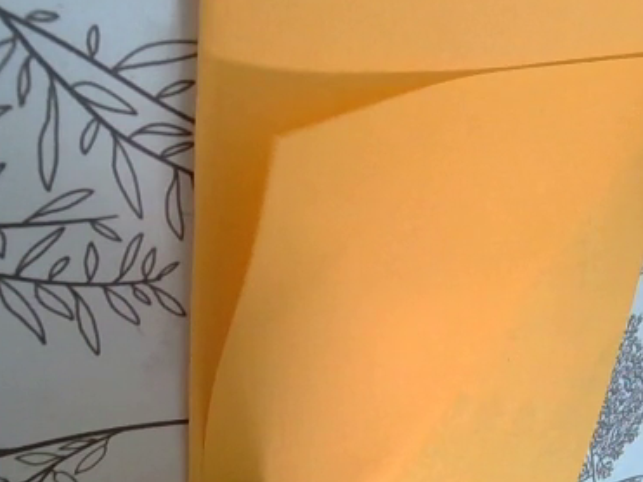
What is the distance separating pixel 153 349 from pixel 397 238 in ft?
0.114

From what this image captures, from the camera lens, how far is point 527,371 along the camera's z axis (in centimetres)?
12.4

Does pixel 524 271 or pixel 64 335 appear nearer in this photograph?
pixel 64 335

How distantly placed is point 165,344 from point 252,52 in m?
0.031

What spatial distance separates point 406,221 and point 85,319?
4.3cm

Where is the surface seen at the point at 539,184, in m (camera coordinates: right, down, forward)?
(0.032, -0.008, 0.105)

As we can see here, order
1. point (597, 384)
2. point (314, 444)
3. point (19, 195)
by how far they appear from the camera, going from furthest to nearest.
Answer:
point (597, 384), point (314, 444), point (19, 195)

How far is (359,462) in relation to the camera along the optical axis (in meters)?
0.102

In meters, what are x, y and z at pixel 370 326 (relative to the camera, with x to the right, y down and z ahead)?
(0.006, 0.012, 0.092)

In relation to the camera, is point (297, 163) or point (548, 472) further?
point (548, 472)

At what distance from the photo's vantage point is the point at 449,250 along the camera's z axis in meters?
0.097

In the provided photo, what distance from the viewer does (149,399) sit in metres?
0.073

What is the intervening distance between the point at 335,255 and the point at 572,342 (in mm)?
67

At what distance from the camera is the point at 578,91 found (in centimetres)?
10.2

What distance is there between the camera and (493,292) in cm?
10.8

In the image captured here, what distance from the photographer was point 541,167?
0.104m

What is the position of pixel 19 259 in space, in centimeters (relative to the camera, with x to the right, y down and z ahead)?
(-2.7, 0.2, 5.8)

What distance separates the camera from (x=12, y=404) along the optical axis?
0.063 m

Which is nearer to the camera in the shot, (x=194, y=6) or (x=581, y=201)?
(x=194, y=6)

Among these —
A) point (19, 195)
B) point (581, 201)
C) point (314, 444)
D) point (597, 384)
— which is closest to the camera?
point (19, 195)

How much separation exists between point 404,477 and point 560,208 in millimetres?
49

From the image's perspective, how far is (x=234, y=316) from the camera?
76 millimetres
